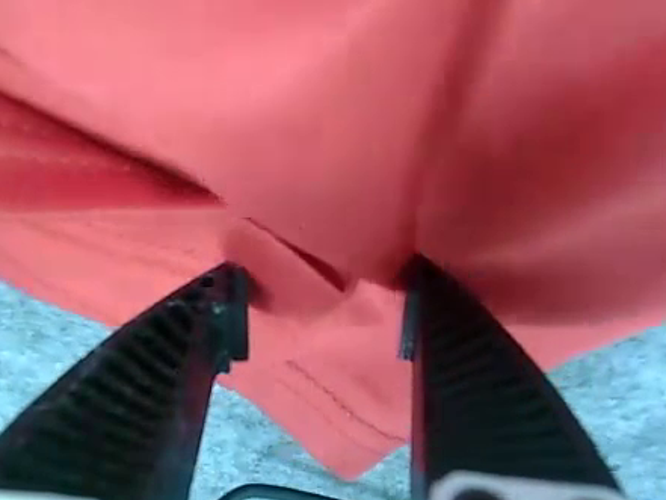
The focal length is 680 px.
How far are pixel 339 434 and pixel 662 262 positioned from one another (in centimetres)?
8.2

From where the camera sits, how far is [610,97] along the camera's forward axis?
10.7 centimetres

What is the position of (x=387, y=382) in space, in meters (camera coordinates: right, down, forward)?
(0.012, 0.029, 0.152)

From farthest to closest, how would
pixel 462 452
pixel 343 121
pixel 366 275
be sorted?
pixel 366 275
pixel 343 121
pixel 462 452

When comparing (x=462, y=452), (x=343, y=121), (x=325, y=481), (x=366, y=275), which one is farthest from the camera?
(x=325, y=481)

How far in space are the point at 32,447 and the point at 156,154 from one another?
53 millimetres

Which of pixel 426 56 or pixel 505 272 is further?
pixel 505 272

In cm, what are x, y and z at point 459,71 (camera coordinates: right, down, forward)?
(1.9, -2.7, 10.5)

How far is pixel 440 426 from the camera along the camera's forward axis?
93 millimetres

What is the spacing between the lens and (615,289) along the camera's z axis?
12.6 centimetres

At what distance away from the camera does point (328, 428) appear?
16.6 centimetres

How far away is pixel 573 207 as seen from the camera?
11.5cm

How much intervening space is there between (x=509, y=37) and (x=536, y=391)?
0.167 feet

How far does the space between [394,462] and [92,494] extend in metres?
0.112

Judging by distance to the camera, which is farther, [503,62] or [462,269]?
[462,269]

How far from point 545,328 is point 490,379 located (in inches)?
1.47

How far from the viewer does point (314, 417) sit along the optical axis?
0.163 m

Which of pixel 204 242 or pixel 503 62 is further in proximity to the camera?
pixel 204 242

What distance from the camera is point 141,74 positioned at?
0.107 metres

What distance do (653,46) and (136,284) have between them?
0.100 m

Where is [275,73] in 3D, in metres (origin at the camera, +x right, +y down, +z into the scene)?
(-0.009, -0.028, 0.106)

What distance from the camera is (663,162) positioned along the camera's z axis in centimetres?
11.1

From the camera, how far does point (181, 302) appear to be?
0.117m
